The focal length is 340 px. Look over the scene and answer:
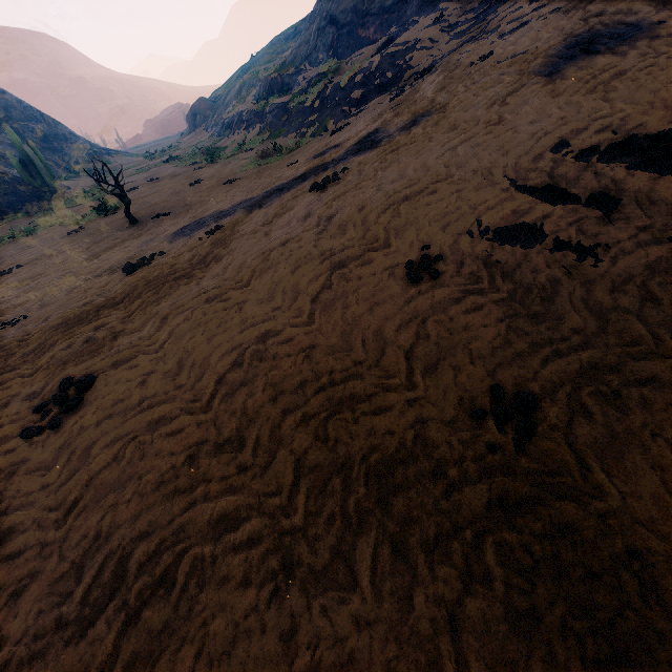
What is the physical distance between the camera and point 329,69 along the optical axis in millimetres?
17547

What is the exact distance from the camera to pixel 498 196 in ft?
13.4

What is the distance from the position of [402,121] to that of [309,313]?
226 inches

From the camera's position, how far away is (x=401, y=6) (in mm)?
18438

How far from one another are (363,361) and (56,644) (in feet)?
9.51

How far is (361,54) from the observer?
16531 mm

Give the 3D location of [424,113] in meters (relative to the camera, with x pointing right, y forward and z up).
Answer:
(1.76, 6.66, 4.40)

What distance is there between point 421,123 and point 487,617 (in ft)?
24.0

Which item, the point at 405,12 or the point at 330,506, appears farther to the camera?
the point at 405,12

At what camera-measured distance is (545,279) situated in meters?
3.33

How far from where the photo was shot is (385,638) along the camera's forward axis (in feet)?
5.85

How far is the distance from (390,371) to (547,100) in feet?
15.8

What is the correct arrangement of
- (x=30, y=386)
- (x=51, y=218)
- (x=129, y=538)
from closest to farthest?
(x=129, y=538), (x=30, y=386), (x=51, y=218)

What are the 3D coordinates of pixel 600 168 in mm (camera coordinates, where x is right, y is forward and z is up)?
(2966, 3773, 1881)

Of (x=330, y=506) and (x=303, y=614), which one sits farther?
(x=330, y=506)

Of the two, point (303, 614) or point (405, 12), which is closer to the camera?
point (303, 614)

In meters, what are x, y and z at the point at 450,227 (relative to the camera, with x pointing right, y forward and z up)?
(1.40, 4.08, 1.32)

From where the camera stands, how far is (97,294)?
6398 millimetres

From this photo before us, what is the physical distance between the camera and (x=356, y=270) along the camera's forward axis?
4141mm

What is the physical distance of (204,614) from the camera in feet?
6.69

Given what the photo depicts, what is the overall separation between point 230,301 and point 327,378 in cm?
205

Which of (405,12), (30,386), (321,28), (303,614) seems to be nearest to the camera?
(303,614)

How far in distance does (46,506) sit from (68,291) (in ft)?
18.4
